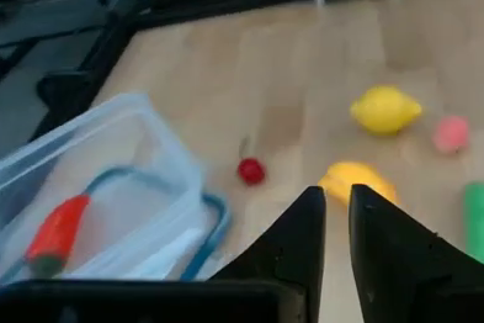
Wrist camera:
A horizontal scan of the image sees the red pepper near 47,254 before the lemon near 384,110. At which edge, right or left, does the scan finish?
right
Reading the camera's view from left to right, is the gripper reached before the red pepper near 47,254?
no
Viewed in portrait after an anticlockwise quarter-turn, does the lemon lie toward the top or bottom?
top
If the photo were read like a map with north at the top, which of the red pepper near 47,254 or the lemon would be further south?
the red pepper
